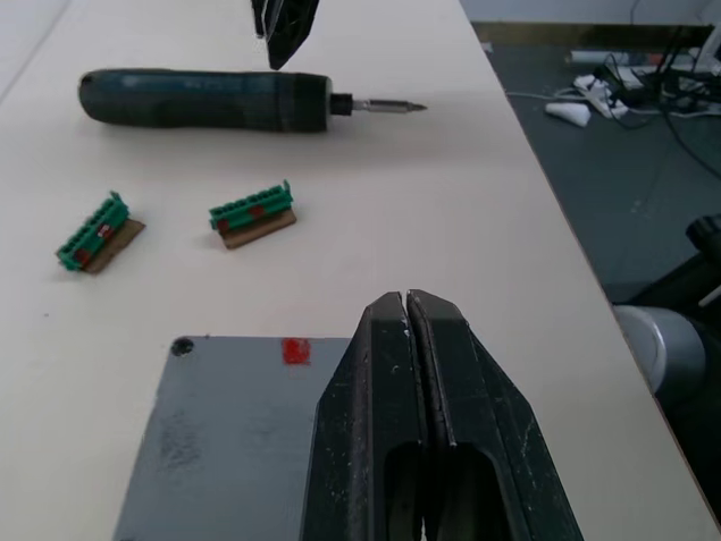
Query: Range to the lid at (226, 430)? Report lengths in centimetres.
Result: 12.6
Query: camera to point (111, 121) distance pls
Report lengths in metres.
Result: 0.289
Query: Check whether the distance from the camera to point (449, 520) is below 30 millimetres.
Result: no
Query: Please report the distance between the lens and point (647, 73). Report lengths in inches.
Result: 53.4
